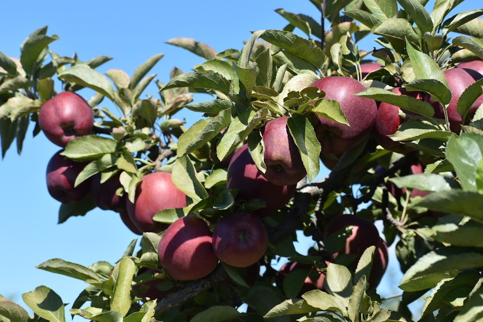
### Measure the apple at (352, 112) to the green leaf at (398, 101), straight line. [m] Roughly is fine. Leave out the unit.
0.08

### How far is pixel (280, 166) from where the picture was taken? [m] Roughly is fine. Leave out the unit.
0.82

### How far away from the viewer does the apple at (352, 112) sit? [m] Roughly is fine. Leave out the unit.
0.85

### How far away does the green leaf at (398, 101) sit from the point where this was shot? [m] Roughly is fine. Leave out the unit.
0.79

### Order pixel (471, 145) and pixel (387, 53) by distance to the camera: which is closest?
pixel (471, 145)

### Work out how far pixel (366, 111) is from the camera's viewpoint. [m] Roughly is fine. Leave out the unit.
0.86

